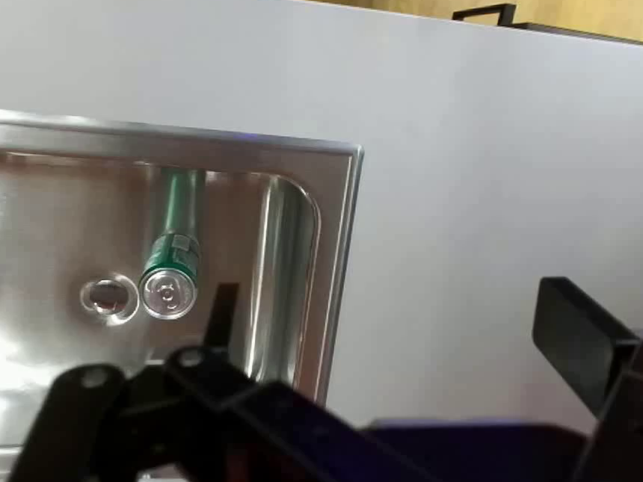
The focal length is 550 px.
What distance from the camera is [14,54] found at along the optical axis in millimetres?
416

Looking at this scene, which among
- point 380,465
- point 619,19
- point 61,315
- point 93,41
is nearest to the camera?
point 380,465

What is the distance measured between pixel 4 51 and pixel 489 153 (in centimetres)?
42.3

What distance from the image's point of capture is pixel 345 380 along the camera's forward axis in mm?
571

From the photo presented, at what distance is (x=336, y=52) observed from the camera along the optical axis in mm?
462

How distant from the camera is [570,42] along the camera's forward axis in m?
0.497

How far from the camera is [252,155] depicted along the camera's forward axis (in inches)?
18.71

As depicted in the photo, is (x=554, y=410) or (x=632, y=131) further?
(x=554, y=410)

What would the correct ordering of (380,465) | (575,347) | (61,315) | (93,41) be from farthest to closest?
(61,315)
(93,41)
(575,347)
(380,465)

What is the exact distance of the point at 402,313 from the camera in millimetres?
556

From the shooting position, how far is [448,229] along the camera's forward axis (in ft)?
1.755

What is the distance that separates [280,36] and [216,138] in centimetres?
10.0

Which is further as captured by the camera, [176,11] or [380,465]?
[176,11]

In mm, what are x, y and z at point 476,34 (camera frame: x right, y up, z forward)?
(133, 178, 479)

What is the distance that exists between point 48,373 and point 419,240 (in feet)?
1.473

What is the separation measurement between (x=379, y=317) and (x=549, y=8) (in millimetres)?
1583

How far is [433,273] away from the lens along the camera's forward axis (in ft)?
1.796

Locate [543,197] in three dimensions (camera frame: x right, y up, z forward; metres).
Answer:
(0.213, 0.042, 0.542)

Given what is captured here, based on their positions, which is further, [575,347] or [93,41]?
[93,41]

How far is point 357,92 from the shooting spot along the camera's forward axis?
0.477 metres

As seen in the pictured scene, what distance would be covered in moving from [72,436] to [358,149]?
425 mm

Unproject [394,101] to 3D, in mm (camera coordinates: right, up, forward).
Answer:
(63, 123, 485)
